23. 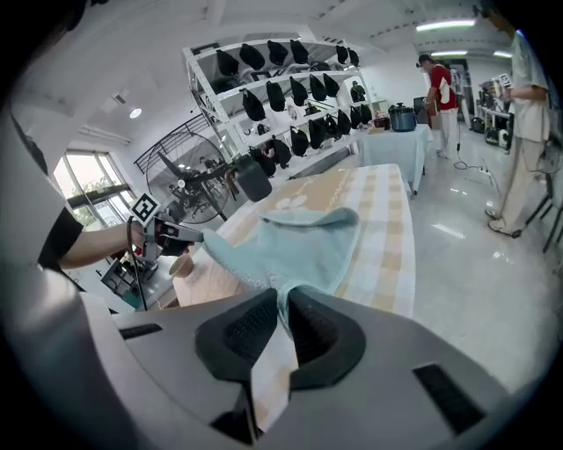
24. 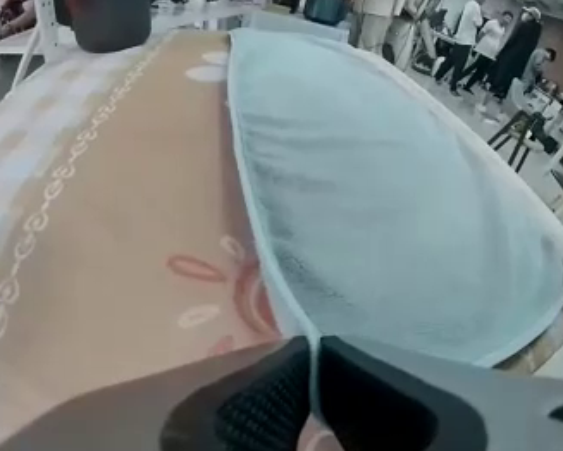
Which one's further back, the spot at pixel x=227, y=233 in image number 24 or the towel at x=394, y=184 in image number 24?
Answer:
Seen from the camera, of the spot at pixel x=227, y=233 in image number 24 and the towel at x=394, y=184 in image number 24 the further one is the towel at x=394, y=184 in image number 24.
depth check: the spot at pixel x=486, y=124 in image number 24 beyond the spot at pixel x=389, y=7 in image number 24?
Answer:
Yep
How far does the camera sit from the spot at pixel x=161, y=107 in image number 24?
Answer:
By my estimate, the spot at pixel x=161, y=107 in image number 24 is 0.248 metres from the camera.
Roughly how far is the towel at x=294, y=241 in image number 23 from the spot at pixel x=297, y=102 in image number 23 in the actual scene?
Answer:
Measured in 3D, the distance from the towel at x=294, y=241 in image number 23 to the spot at pixel x=297, y=102 in image number 23 is 1.251 metres.
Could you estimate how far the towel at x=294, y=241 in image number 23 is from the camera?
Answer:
The z-distance from the camera to the towel at x=294, y=241 in image number 23 is 0.301 metres.
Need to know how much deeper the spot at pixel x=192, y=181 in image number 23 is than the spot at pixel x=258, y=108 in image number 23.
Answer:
Compared with the spot at pixel x=258, y=108 in image number 23, the spot at pixel x=192, y=181 in image number 23 is farther from the lens by 0.138 metres.
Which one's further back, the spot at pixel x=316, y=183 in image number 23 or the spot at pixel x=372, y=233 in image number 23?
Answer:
Comparing the spot at pixel x=316, y=183 in image number 23 with the spot at pixel x=372, y=233 in image number 23, the object at greater depth is the spot at pixel x=316, y=183 in image number 23.
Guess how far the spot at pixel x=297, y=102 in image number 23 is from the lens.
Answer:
The camera sees the spot at pixel x=297, y=102 in image number 23 at a depth of 0.910 metres.
